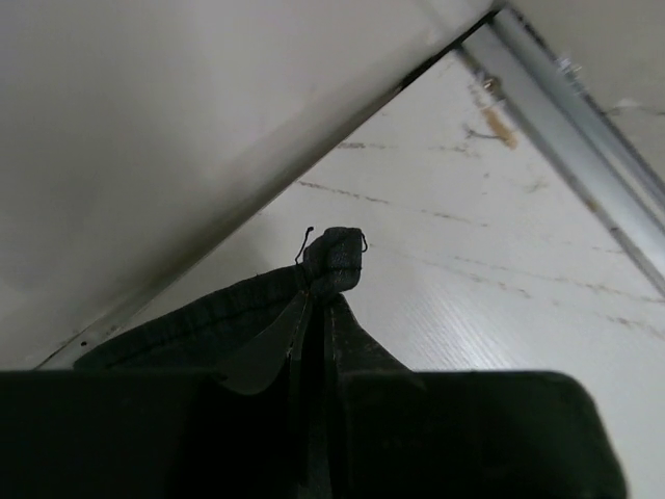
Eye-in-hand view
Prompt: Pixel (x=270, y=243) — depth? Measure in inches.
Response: 9.6 inches

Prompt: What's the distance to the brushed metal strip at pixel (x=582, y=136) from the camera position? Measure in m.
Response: 0.253 metres

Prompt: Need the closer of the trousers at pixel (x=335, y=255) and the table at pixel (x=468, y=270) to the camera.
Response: the trousers

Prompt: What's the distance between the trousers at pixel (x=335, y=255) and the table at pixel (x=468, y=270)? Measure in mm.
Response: 129 millimetres

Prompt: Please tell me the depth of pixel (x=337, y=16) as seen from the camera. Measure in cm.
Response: 19.8 centimetres

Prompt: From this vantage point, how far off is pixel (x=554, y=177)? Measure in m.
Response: 0.252 metres

